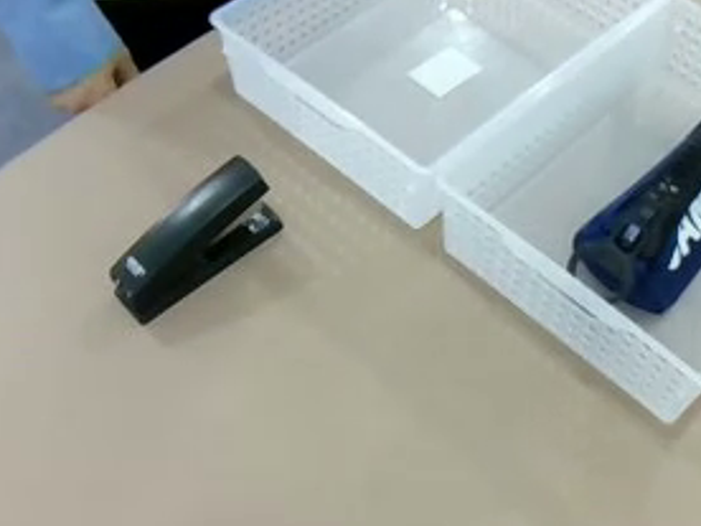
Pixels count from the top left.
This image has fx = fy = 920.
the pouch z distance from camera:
56 centimetres.
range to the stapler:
56 centimetres.
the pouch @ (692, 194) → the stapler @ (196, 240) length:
31 centimetres.
